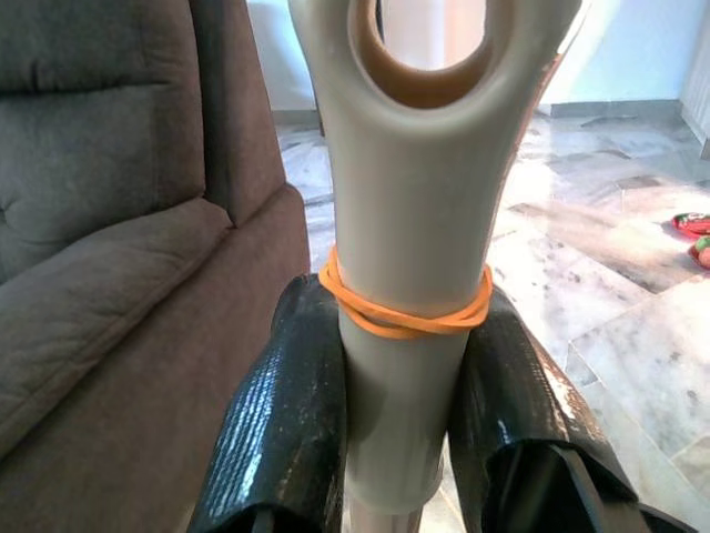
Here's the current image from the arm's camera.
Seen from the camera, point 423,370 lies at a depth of 6.7 cm.
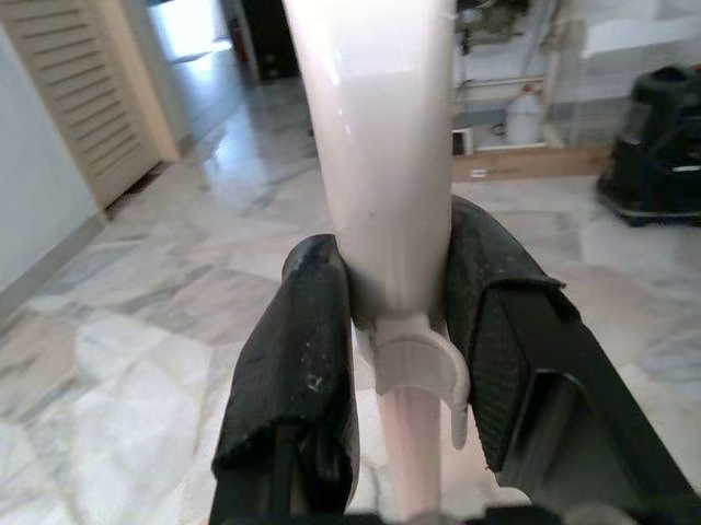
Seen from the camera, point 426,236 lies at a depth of 7.4 cm.
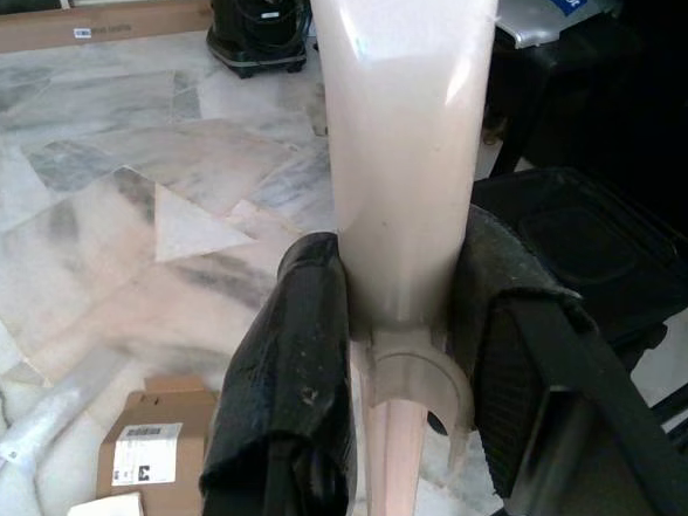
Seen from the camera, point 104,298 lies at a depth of 91.7 cm.
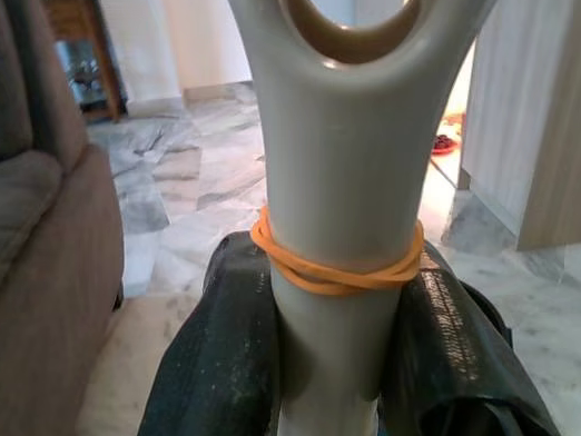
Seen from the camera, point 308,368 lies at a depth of 7.3 cm.
